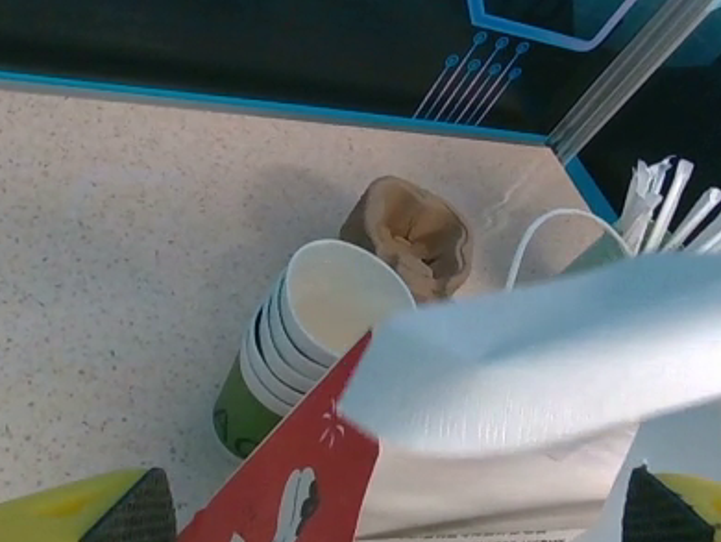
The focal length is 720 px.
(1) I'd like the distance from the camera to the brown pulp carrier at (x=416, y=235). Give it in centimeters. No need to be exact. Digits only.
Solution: 66
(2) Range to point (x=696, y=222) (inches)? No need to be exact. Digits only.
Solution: 27
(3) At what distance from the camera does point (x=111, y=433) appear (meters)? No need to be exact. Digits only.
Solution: 0.49
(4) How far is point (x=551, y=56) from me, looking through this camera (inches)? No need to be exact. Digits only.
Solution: 36
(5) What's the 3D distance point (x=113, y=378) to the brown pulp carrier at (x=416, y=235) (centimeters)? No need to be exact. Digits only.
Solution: 29
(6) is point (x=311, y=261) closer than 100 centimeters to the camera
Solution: Yes
